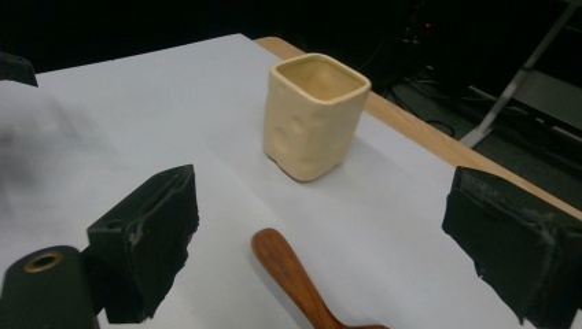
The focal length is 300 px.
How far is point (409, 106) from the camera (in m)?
1.737
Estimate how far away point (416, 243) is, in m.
0.301
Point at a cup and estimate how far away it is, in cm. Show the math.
Pixel: (317, 89)
Edges: (288, 174), (327, 56)
Size in the image = √((327 − 288)² + (174 − 56)²) = 124 px
True size ≈ 13.4 cm
Distance from the camera = focal length × true size / size in the image = 300 × 13.4 / 124 = 32.4 cm
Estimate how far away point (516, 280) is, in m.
0.067
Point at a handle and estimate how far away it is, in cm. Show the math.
Pixel: (275, 255)
Edges: (284, 290), (306, 274)
Size in the image = √((306 − 284)² + (290 − 274)²) = 27 px
True size ≈ 2.2 cm
Distance from the camera = focal length × true size / size in the image = 300 × 2.2 / 27 = 24.4 cm
